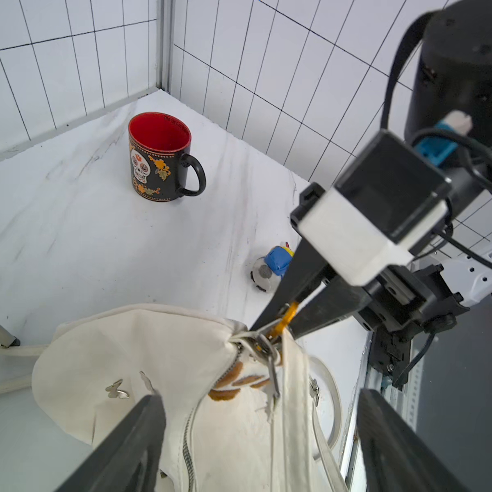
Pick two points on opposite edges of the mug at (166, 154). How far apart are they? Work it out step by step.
Actual size: about 10.0 cm
Edge pixels: (130, 162), (189, 150)
Apparent size = sqrt((189 - 130)^2 + (162 - 150)^2) = 60 px
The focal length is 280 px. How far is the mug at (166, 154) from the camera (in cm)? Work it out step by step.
Distance from the camera = focal length * actual size / apparent size = 280 * 10.0 / 60 = 46.7 cm
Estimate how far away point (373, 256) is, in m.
0.097
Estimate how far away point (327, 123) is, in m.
0.647
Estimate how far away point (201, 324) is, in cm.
16.7
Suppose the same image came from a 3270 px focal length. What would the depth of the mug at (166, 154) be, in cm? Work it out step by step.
Distance from the camera = focal length * actual size / apparent size = 3270 * 10.0 / 60 = 545.0 cm
